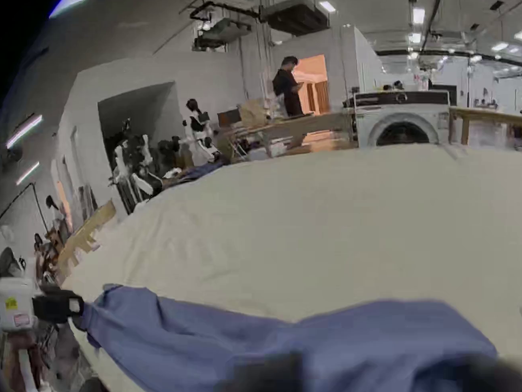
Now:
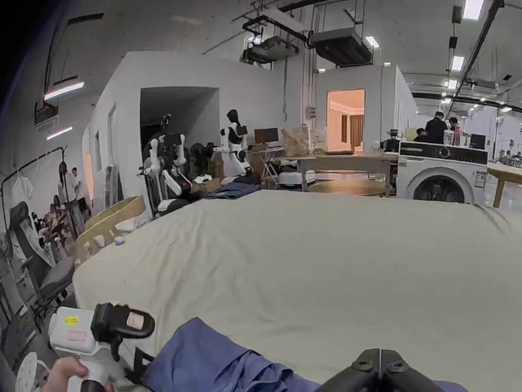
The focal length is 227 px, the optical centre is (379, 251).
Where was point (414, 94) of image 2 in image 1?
[378, 53]
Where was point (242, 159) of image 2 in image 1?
[208, 145]
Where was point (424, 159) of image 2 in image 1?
[381, 107]
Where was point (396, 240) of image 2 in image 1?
[343, 180]
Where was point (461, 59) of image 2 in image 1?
[422, 12]
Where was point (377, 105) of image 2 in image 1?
[339, 68]
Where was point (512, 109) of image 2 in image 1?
[483, 58]
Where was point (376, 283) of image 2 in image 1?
[312, 219]
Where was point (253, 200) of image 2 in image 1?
[216, 176]
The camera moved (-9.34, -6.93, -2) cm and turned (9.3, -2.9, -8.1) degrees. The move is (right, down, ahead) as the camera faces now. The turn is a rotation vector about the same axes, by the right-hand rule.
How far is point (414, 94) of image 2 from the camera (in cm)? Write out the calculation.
Match in image 1: (378, 53)
Lens distortion: too large to triangulate
Depth ≈ 657.1 cm
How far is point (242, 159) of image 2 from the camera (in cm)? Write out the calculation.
Match in image 1: (208, 145)
Lens distortion: too large to triangulate
Depth ≈ 327.9 cm
